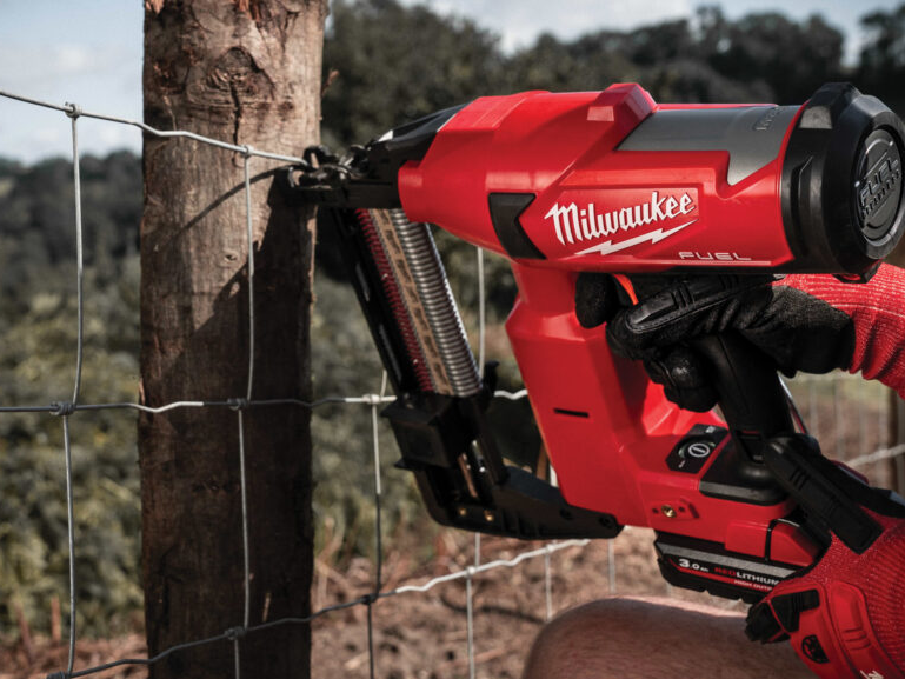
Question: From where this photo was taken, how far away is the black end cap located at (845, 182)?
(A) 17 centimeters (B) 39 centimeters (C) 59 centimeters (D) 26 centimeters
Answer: (C)

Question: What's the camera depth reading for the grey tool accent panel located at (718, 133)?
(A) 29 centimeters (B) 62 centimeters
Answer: (B)

